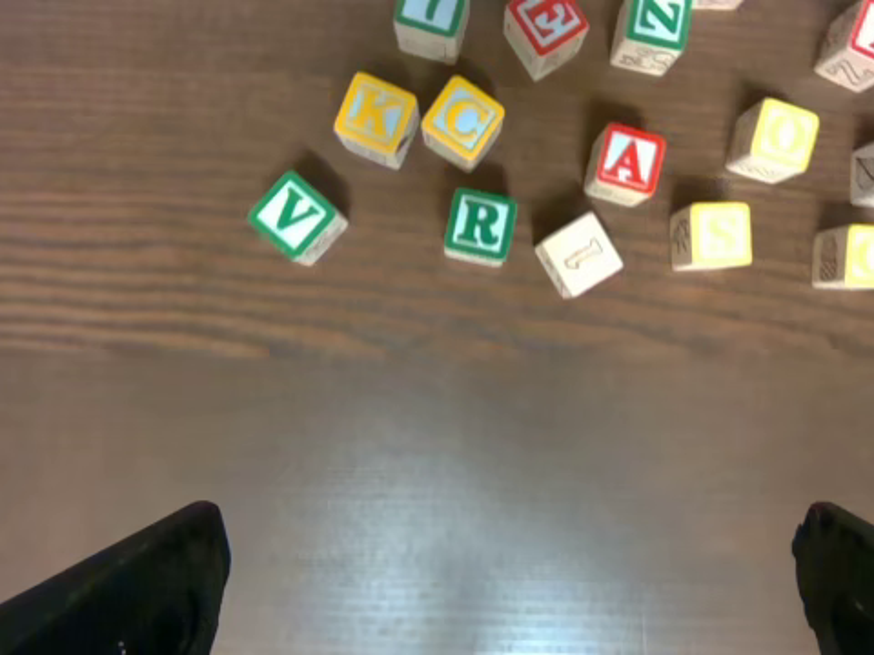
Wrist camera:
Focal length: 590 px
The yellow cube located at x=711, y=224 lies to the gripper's right.
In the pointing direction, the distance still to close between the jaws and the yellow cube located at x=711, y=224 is twenty-one centimetres.
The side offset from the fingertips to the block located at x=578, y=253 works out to three centimetres right.
